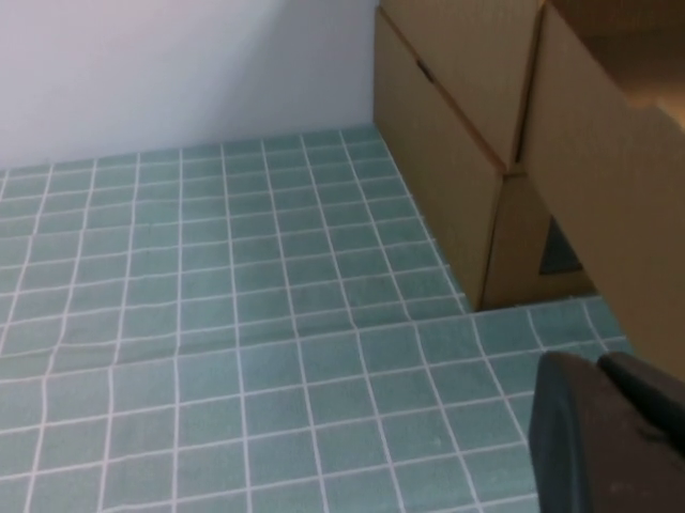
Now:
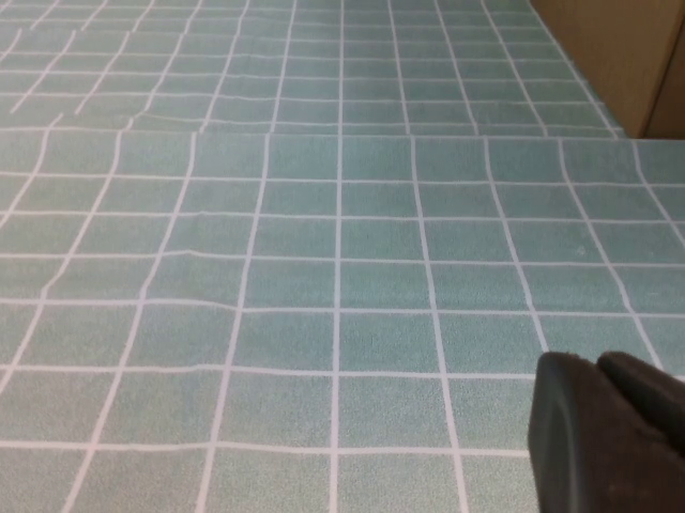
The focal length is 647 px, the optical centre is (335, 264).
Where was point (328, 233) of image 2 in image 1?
[237, 459]
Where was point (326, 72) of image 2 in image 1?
[218, 259]
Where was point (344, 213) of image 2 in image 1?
[249, 432]
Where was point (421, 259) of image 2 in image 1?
[315, 474]
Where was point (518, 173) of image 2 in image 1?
[386, 361]
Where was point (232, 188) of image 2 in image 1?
[151, 421]
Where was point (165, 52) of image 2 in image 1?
[69, 257]
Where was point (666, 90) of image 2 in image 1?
[490, 277]
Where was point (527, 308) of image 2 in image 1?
[400, 512]
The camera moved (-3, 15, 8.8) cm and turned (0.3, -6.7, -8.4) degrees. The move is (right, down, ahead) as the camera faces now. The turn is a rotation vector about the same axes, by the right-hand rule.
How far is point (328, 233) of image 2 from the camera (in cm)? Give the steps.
In image 1: (237, 459)
Lens distortion: small
With the camera's turn undone = (237, 459) rotated by (-0.3, 6.7, 8.4) degrees = (286, 449)
Disparity in y = 449 − 233 = 216 px
Pixels from centre = 449 − 264 = 185 px
Depth = (focal length × move down − pixels from centre × move ahead) ÷ disparity = (647 × 15 − 185 × 8.8) ÷ 216 = (9705 − 1628) ÷ 216 = 8077 ÷ 216 = 37.4 cm
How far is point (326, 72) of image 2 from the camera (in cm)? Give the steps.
In image 1: (218, 259)
Lens distortion: small
With the camera's turn undone = (218, 259) rotated by (-0.3, 6.7, 8.4) degrees = (296, 251)
Disparity in y = 251 − 72 = 179 px
Pixels from centre = 251 − 264 = -13 px
Depth = (focal length × move down − pixels from centre × move ahead) ÷ disparity = (647 × 15 − (-13) × 8.8) ÷ 179 = (9705 − (-114.4)) ÷ 179 = 9819.4 ÷ 179 = 54.9 cm
